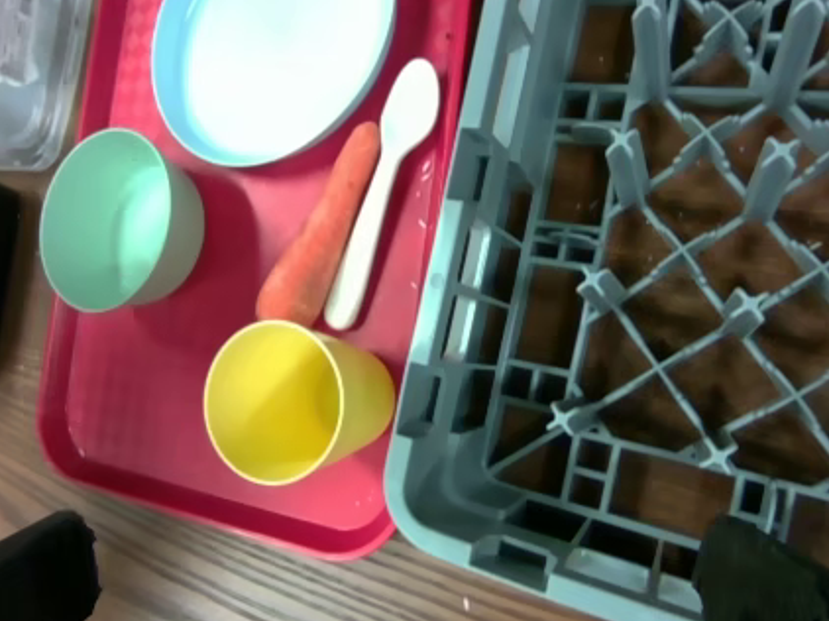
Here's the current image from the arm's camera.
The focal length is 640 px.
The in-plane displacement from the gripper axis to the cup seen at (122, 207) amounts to 0.197 m left and 0.050 m down.
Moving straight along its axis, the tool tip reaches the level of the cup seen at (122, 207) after 0.370 m.
